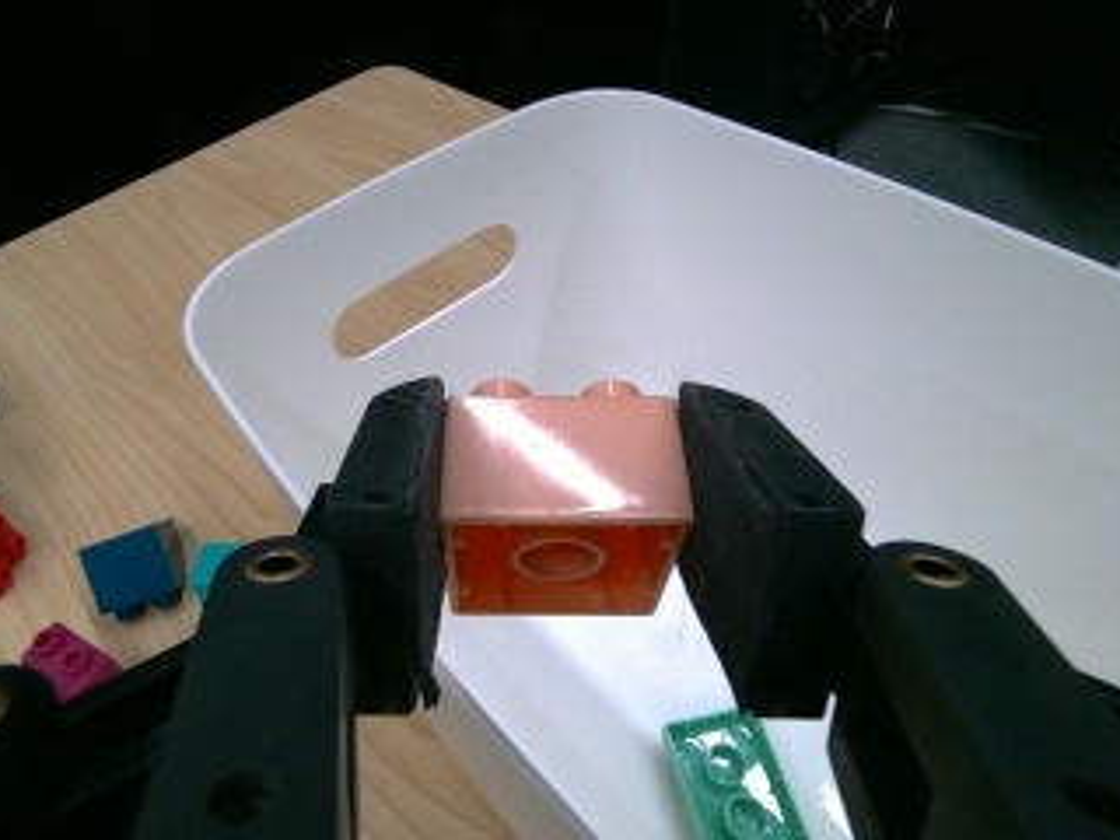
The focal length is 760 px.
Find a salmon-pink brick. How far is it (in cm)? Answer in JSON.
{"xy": [565, 502], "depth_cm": 9.6}
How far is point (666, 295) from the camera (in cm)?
30.8
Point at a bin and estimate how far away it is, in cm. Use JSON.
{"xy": [883, 316], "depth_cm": 23.7}
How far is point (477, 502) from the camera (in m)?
0.096
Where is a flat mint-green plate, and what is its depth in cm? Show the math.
Position in the image: (729, 775)
Edges: (688, 797), (778, 767)
Apparent span = sqrt((778 - 688)**2 + (797 - 767)**2) = 95 px
True span ~ 3.0 cm
Distance from the camera = focal length * true span / apparent span = 760 * 3.0 / 95 = 24.0 cm
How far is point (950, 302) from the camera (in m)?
0.218
